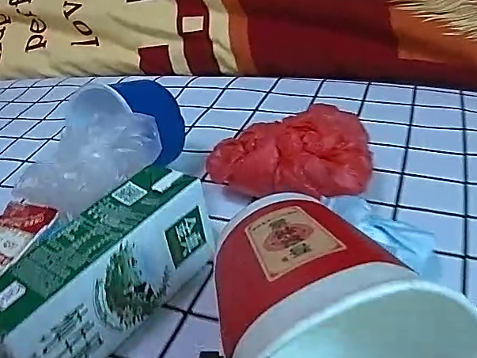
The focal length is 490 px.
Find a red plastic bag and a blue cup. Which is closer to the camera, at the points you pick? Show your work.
Red plastic bag: at (313, 150), depth ≈ 27.6 cm
Blue cup: at (146, 97), depth ≈ 32.0 cm
Comparison: 27.6 < 32.0
Answer: red plastic bag
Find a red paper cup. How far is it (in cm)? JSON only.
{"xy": [379, 351], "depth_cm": 14.6}
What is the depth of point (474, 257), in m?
0.25
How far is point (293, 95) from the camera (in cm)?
44.2
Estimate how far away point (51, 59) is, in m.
0.60
